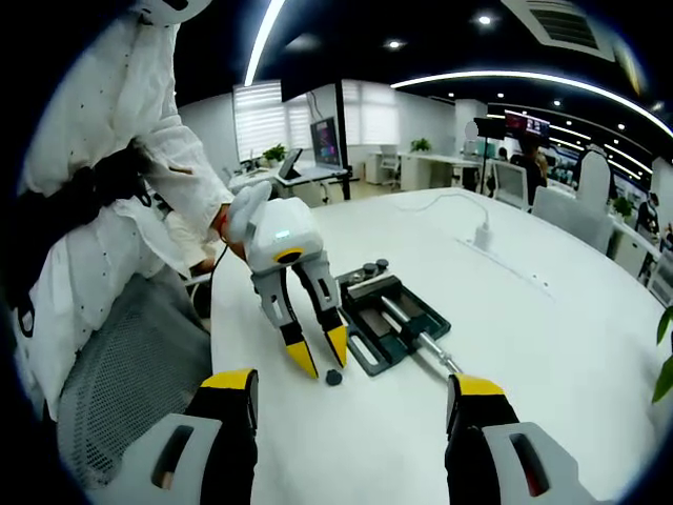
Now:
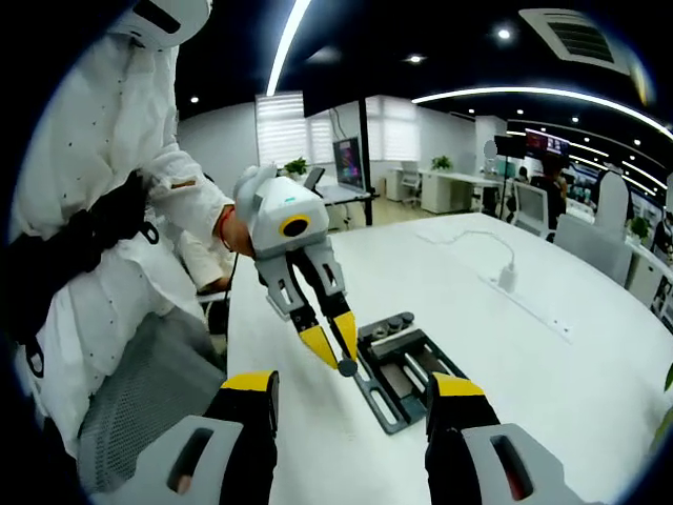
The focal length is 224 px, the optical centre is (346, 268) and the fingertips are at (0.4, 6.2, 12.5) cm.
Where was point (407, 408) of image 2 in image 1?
[387, 347]
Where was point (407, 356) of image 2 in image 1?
[384, 298]
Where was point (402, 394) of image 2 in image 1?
[380, 333]
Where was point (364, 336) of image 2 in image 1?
[342, 283]
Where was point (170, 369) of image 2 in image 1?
[155, 328]
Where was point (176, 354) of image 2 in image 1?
[160, 313]
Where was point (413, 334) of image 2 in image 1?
[388, 279]
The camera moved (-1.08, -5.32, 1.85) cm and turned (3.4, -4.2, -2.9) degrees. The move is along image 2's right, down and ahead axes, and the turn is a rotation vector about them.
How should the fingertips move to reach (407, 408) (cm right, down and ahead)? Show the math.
Same point in image 1: (387, 347)
Lens distortion: too large to triangulate
Depth by eye ≈ 21.3 cm
Right of the camera ≈ 7.0 cm
Down from the camera ≈ 16.0 cm
Offset = (right, down, depth) − fingertips = (7.0, 16.0, 21.3) − (0.4, 6.2, 12.5) = (6.6, 9.8, 8.8) cm
Between the fingers? no
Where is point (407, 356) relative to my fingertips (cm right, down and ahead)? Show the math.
Same point in image 1: (384, 298)
Lens distortion: too large to triangulate
Depth by eye ≈ 26.8 cm
Right of the camera ≈ 7.9 cm
Down from the camera ≈ 11.4 cm
Offset = (right, down, depth) − fingertips = (7.9, 11.4, 26.8) − (0.4, 6.2, 12.5) = (7.5, 5.2, 14.3) cm
Between the fingers? no
